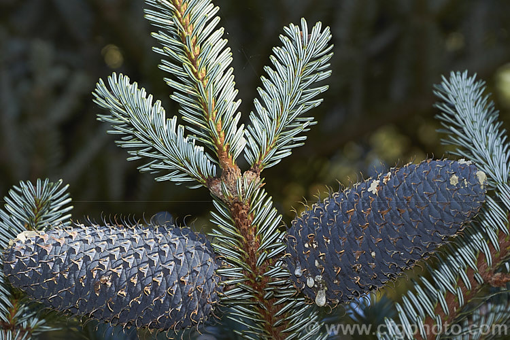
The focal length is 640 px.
[INFO] length of the upright conifer cone at column 380, row 228: 0.086 metres.
[INFO] estimated width of the upright conifer cone at column 380, row 228: 0.039 metres.
[INFO] camera depth of the upright conifer cone at column 380, row 228: 0.252 metres.
[INFO] the fir branch at column 288, row 95 ↔ the upright conifer cone at column 380, row 228 distance: 0.072 metres.
[INFO] the fir branch at column 288, row 95_width: 0.026 metres.
[INFO] real length of the fir branch at column 288, row 95: 0.070 metres.
